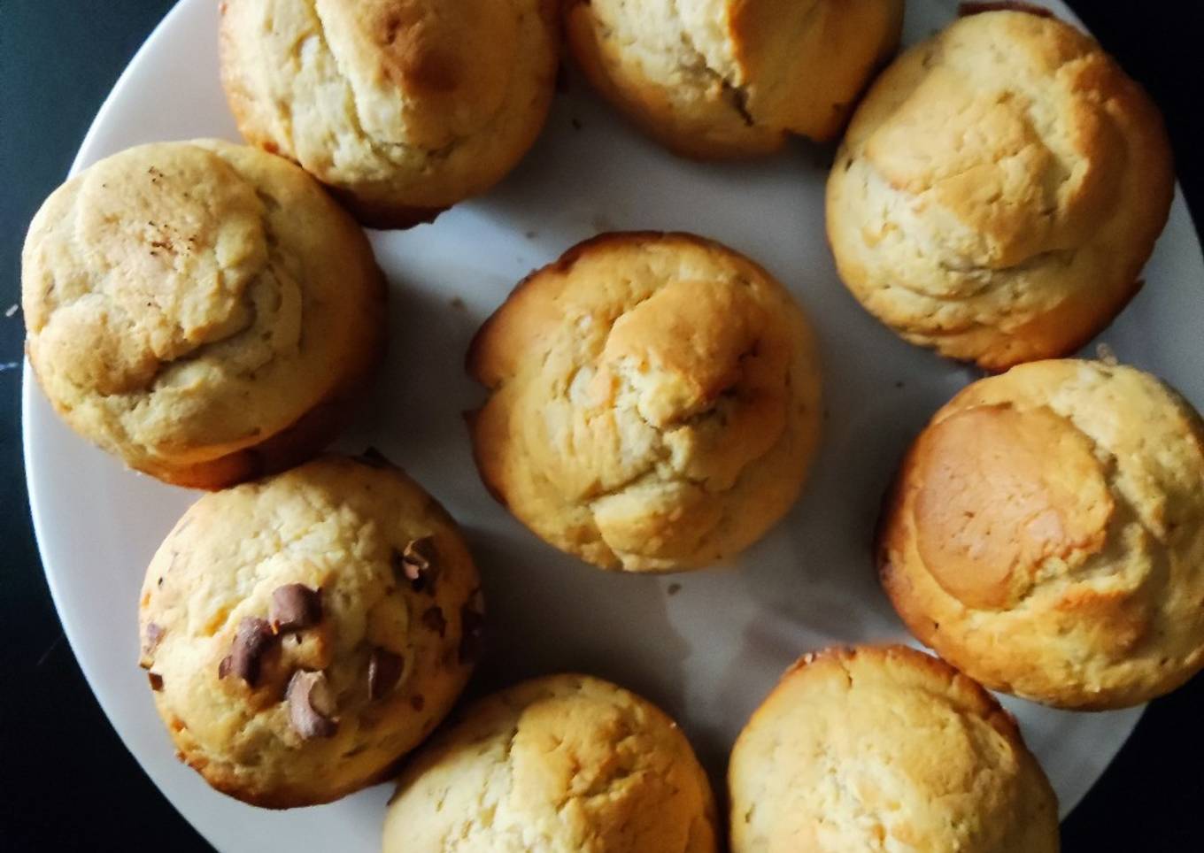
[request] From where the camera sits, does the spot at (357, 700) lie nearer than the spot at (762, 213)?
[reply] yes
[request] Depth estimate for the muffin located at (199, 310), please.
[reply] Around 10.4 inches.
[request] depth from camera for the spot at (1054, 494)
[reply] The camera is 10.8 inches from the spot at (1054, 494).
[request] Roughly how far is the muffin located at (199, 310) from the spot at (357, 700) in the actual scene?
[reply] About 3.1 inches apart.
[request] the depth at the spot at (1144, 450)?
[reply] Somewhere near 10.9 inches.
